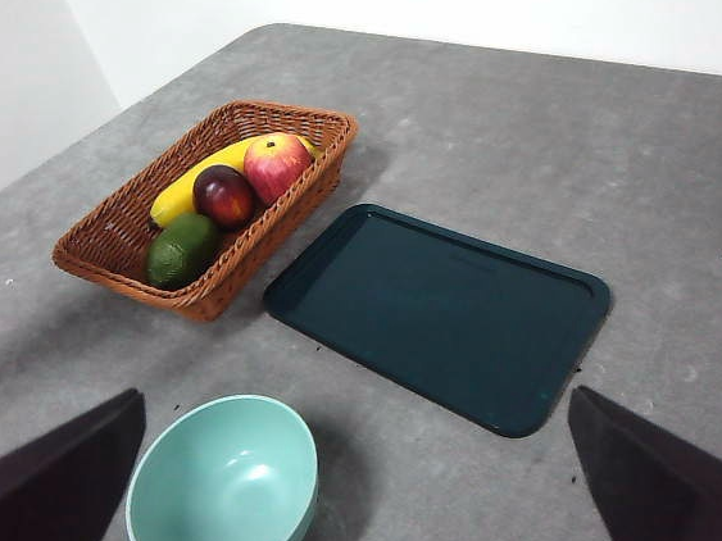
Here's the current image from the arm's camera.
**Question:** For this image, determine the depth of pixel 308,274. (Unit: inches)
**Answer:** 21.4 inches

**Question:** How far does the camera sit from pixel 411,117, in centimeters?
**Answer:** 71.5 centimeters

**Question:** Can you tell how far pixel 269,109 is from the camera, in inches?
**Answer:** 26.0 inches

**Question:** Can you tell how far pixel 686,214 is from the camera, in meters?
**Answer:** 0.521 meters

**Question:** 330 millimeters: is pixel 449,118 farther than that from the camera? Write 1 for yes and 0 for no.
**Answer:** 1

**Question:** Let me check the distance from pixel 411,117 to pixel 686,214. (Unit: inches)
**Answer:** 13.0 inches

